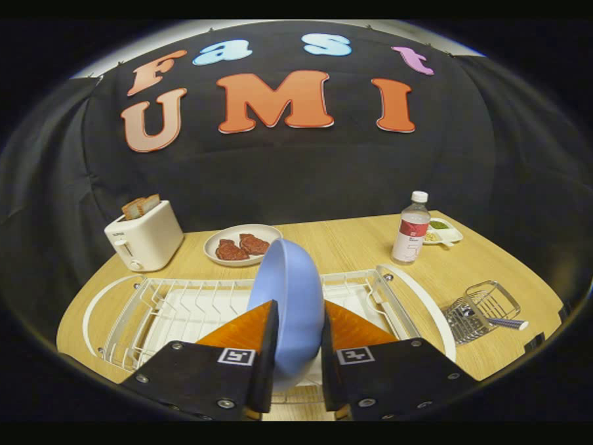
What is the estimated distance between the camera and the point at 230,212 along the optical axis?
27.17 inches

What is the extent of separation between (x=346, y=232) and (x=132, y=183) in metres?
0.774

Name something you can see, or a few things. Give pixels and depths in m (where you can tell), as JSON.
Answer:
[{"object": "wooden desk", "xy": [349, 247], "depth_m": 0.514}, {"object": "white wire dish rack", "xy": [179, 306]}, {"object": "spoon", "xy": [507, 323]}]

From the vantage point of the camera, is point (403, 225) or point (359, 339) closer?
point (359, 339)

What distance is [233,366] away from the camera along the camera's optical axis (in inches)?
2.31

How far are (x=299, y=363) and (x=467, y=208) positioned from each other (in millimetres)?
982

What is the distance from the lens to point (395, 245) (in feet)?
1.375

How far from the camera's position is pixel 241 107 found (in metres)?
0.530

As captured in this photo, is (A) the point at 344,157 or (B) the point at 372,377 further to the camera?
(A) the point at 344,157

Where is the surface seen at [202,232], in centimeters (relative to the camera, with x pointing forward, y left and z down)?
(66.3, 31.1, 3.7)

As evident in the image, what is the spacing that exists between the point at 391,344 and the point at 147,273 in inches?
22.37

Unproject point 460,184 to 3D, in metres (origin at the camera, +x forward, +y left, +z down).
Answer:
(0.664, -0.661, -0.183)

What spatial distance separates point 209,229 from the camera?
28.23 inches

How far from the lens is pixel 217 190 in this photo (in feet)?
2.136

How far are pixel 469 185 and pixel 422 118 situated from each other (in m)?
0.382

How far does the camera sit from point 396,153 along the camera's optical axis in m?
0.617

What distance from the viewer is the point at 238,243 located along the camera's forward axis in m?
0.547

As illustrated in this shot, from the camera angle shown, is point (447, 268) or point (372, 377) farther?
point (447, 268)
